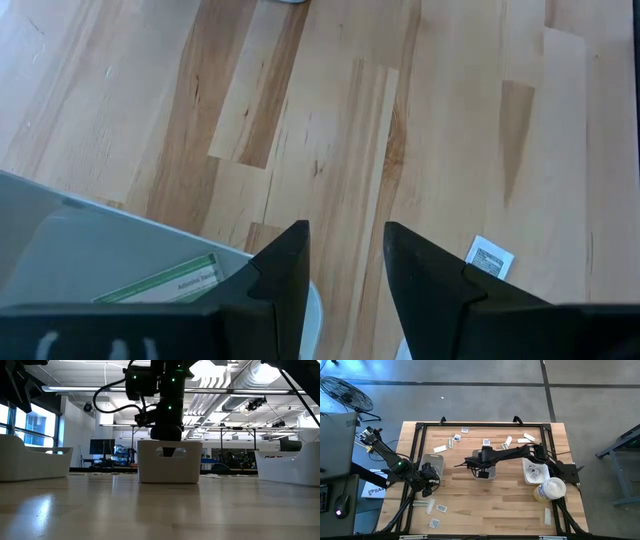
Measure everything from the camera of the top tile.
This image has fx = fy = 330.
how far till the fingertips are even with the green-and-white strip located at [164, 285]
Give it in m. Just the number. 0.078
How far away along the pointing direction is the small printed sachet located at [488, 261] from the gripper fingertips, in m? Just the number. 0.113
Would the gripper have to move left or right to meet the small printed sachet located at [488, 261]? right
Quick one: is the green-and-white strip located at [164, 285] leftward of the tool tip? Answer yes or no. yes
